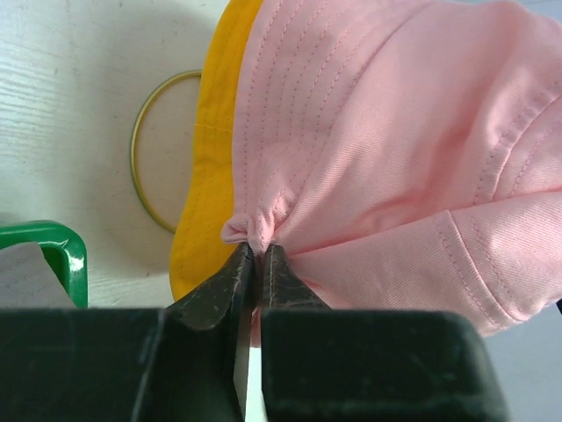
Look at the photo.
- Operator question: is the brim at (199, 252) on the right of the gripper?
- No
- Operator question: is the pink hat on the right of the gripper?
- Yes
- How far must you still advance to be level with the pink hat? Tell me briefly.
- Still 3.4 cm.
